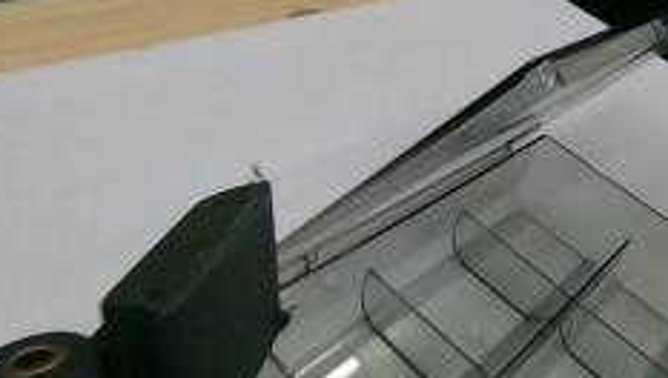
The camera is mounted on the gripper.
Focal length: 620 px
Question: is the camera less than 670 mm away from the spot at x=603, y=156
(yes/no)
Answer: Yes.

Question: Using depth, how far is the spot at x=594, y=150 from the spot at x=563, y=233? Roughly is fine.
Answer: About 105 mm.

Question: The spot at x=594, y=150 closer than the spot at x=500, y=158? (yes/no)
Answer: No.

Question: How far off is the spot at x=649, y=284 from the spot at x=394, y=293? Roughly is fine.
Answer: About 124 mm.

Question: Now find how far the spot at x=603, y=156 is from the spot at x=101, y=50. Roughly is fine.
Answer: About 307 mm.

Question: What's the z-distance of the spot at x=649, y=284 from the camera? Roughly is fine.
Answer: About 273 mm.

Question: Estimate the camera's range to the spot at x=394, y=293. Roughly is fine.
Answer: About 254 mm.

